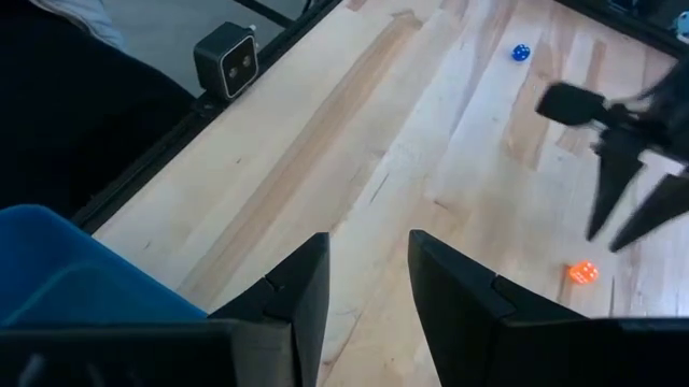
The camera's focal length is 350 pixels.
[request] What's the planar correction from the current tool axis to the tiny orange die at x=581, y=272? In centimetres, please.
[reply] 18.9 centimetres to the right, then 10.9 centimetres down
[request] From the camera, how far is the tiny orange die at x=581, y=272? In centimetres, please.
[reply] 28.9 centimetres
